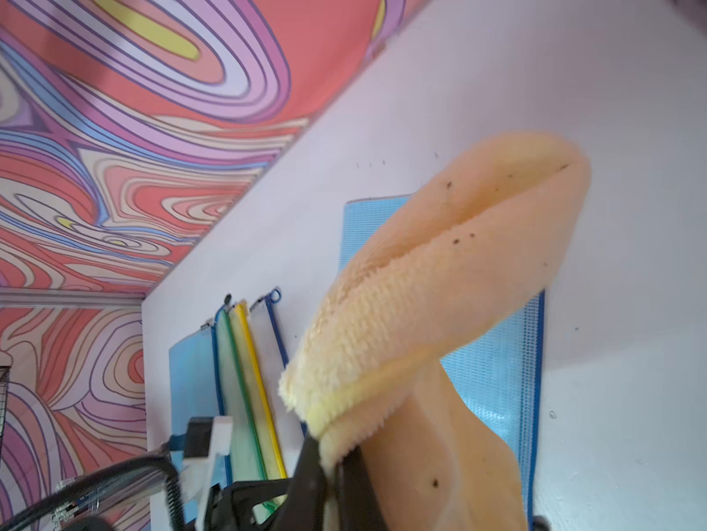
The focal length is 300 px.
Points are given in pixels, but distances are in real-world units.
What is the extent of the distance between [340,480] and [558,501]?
0.29m

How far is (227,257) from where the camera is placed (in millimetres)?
599

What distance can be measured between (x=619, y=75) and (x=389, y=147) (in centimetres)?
22.5

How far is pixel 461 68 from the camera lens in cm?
35.3

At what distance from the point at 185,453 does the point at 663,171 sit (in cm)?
48.7

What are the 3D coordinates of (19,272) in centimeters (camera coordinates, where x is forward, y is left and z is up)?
(65.4, 77.9, -1.5)

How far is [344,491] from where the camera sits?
2.71 inches

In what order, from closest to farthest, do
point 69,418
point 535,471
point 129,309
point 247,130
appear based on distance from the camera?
point 535,471 → point 247,130 → point 69,418 → point 129,309

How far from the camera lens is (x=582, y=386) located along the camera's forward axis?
258 millimetres

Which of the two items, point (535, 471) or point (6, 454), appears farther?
point (6, 454)

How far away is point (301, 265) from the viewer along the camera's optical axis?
0.47 metres

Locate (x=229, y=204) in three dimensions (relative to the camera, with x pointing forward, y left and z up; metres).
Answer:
(0.645, 0.277, 0.127)

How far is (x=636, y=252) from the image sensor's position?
247 mm

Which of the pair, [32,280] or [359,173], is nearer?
[359,173]

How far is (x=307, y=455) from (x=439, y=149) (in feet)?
1.15

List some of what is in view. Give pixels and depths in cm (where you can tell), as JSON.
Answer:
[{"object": "bag", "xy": [502, 349], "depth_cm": 29.6}, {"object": "yellow cloth", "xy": [432, 284]}]

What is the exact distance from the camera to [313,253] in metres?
0.46

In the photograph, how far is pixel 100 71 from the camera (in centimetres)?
38.0
